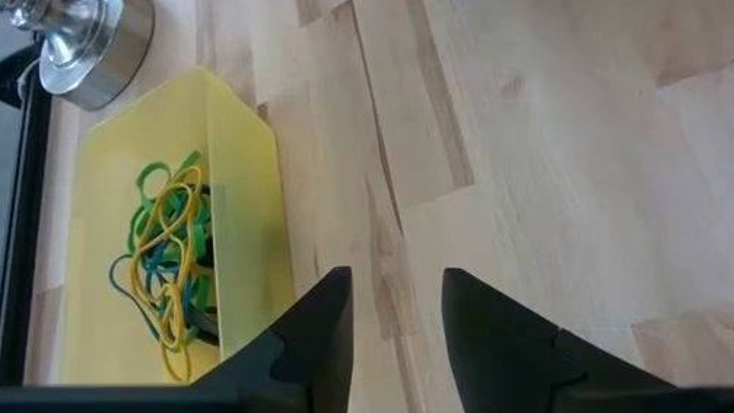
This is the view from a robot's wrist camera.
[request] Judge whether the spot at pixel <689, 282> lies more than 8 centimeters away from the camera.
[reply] Yep
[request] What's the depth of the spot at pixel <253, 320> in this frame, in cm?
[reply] Approximately 23.3 centimeters
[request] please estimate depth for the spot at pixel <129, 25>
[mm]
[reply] Approximately 409 millimeters
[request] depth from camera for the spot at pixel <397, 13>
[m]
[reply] Approximately 0.290 meters
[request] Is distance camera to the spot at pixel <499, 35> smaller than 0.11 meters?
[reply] Nope
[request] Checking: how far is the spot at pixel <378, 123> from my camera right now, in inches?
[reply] Approximately 10.9 inches
